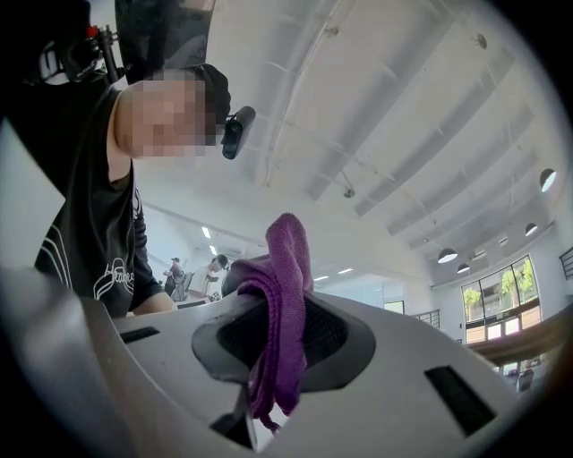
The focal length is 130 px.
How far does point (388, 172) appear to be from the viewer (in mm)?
2612

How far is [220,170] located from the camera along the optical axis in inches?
115.88

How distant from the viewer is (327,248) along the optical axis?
3.199m

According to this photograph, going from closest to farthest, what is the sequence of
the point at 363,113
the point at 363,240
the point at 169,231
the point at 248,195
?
the point at 363,113, the point at 248,195, the point at 363,240, the point at 169,231

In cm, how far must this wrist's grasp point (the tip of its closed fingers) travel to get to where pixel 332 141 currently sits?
282.7

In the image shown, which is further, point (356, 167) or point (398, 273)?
point (398, 273)

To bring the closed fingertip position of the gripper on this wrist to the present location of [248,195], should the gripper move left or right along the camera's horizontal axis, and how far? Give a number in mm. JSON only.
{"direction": "left", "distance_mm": 871}

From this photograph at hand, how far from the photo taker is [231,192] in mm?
2862

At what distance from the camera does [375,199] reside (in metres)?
3.257

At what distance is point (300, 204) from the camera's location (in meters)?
3.346

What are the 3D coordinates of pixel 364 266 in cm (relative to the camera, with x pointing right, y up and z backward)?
(217.1, -111.5, -341.3)

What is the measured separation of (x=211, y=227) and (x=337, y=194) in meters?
3.086

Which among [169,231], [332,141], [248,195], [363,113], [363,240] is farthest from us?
[169,231]

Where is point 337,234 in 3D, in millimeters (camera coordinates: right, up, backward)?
(1337, -224, -3437)

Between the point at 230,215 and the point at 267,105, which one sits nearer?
the point at 267,105

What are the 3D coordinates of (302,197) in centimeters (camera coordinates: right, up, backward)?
(38.6, 75.2, -343.6)

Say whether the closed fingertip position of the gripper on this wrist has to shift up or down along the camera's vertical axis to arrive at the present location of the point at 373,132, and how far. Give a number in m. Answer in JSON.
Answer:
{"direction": "up", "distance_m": 1.663}

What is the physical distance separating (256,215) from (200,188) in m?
1.414

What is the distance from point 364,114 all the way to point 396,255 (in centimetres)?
451.8

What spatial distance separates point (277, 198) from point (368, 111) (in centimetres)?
252.6

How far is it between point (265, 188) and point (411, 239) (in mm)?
5550

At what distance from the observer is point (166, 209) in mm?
2285

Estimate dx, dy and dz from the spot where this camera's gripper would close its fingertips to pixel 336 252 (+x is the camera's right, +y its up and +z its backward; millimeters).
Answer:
(1232, -608, -3140)

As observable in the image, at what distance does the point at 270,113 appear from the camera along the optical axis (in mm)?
1838

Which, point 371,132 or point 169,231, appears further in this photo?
point 169,231

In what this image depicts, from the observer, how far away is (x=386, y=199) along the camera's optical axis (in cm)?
319.6

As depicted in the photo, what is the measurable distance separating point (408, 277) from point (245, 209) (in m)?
6.049
